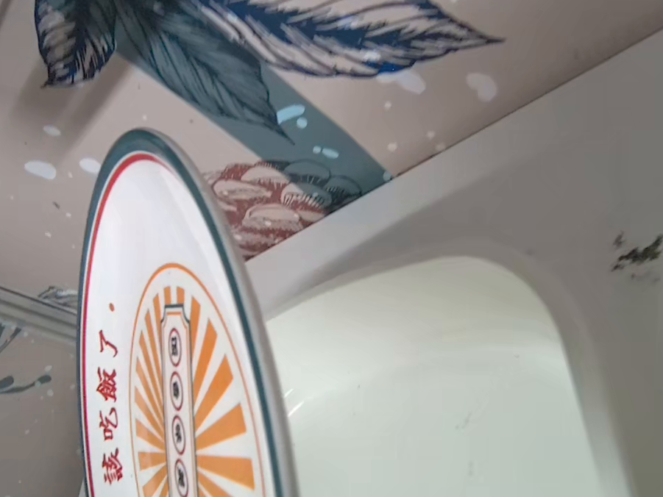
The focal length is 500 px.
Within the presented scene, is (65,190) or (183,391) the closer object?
(183,391)

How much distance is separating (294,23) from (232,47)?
0.180 ft

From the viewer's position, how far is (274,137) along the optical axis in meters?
0.466

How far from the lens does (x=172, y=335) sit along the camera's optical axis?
0.153m

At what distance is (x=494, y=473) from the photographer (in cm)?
29.0

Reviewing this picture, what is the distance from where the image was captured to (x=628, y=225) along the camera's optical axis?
30.0 centimetres

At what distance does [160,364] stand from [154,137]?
70mm

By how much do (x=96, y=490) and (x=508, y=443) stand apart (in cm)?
22.4

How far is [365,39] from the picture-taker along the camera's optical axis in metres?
0.382

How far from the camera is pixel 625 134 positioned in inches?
12.79

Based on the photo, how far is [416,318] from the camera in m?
0.331

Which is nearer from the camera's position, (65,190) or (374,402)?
(374,402)

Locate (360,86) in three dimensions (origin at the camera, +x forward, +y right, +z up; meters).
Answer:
(0.415, 0.021, 0.122)

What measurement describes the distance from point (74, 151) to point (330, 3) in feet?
1.012

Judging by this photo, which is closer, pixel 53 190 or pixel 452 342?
pixel 452 342

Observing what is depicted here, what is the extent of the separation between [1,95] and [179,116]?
166mm

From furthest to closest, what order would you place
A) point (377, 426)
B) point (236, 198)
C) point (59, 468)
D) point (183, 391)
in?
1. point (59, 468)
2. point (236, 198)
3. point (377, 426)
4. point (183, 391)

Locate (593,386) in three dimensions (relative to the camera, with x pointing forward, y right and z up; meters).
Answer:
(0.192, 0.098, -0.049)

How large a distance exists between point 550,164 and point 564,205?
0.113 feet

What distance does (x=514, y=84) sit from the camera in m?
0.398

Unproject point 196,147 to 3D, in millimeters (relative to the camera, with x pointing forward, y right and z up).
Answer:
(487, -135, 92)

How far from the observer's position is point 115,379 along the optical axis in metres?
0.196

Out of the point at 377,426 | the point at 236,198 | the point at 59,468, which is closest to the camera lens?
the point at 377,426
